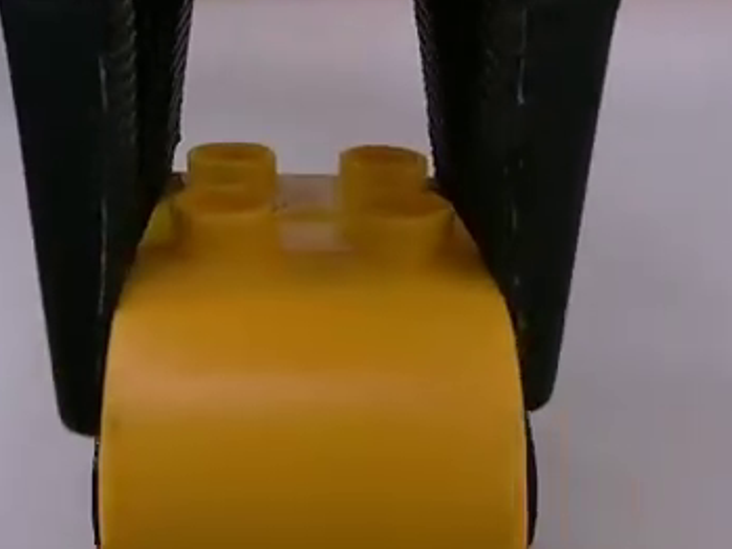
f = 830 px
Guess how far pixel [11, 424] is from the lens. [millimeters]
152 millimeters.
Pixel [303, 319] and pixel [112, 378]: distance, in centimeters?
Roughly 1.6 centimeters.
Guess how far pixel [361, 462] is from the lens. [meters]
Roughly 0.062 meters from the viewpoint.
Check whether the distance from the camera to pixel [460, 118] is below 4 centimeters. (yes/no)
no
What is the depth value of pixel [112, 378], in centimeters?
Maybe 6.2 centimeters.
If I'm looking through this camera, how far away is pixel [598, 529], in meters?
It's about 0.131 meters away.
